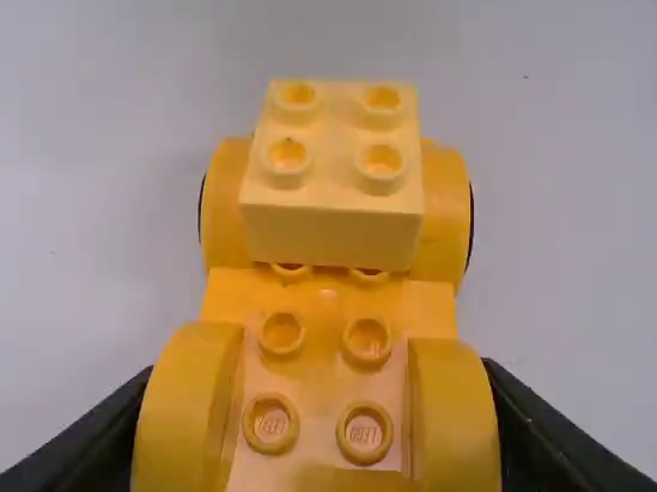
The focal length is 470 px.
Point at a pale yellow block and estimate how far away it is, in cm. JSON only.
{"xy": [334, 234], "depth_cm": 8.5}
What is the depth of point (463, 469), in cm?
6.7
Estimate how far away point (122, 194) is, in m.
0.141
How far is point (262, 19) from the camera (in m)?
0.188
